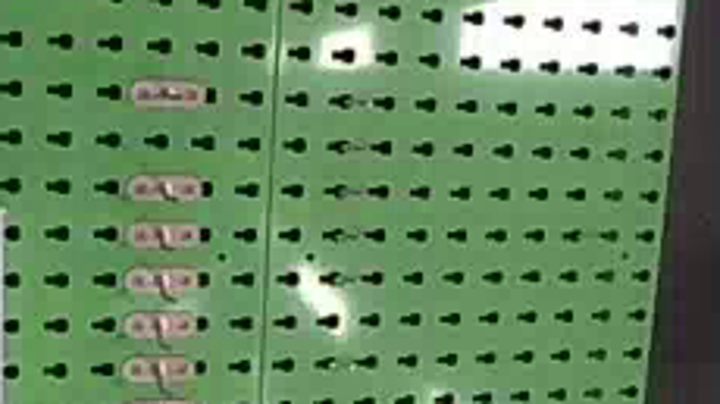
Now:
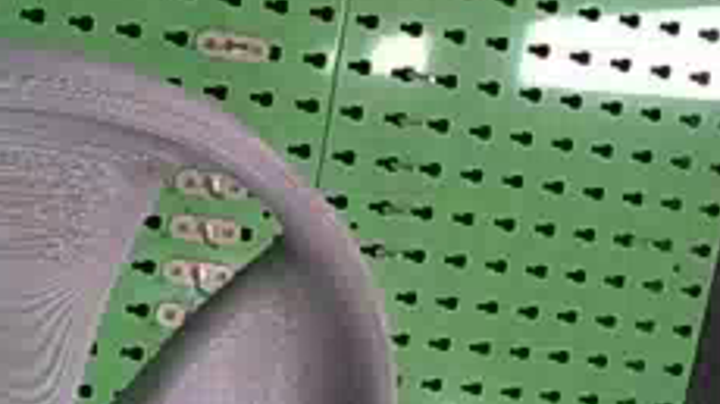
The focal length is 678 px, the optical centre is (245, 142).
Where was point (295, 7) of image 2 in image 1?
[226, 48]
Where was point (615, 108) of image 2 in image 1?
[549, 109]
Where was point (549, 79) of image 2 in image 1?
[483, 89]
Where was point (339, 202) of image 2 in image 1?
[293, 235]
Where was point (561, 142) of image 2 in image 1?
[502, 149]
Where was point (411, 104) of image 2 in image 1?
[352, 130]
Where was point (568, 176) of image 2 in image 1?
[512, 182]
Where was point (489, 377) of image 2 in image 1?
[460, 386]
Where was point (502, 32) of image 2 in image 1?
[432, 49]
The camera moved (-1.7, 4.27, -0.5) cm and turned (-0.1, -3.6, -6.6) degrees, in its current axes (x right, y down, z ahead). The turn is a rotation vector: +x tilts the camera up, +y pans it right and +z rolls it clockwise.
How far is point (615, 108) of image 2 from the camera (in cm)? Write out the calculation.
In image 1: (549, 109)
Lens distortion: small
Without the rotation = (549, 109) rotated by (0.1, 3.6, 6.6) degrees = (604, 146)
Shift in y = 146 - 108 = 38 px
Pixels from centre = 146 - 142 = 4 px
Depth = (focal length · move down - pixels from centre · move ahead) / shift = (678 · 4.27 - 4 · (-0.5)) / 38 = (2895.06 - (-2)) / 38 = 2897.06 / 38 = 76.2 cm
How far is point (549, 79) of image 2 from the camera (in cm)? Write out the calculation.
In image 1: (483, 89)
Lens distortion: small
Without the rotation = (483, 89) rotated by (0.1, 3.6, 6.6) degrees = (537, 117)
Shift in y = 117 - 79 = 38 px
Pixels from centre = 117 - 142 = -25 px
Depth = (focal length · move down - pixels from centre · move ahead) / shift = (678 · 4.27 - (-25) · (-0.5)) / 38 = (2895.06 - 12.5) / 38 = 2882.56 / 38 = 75.9 cm
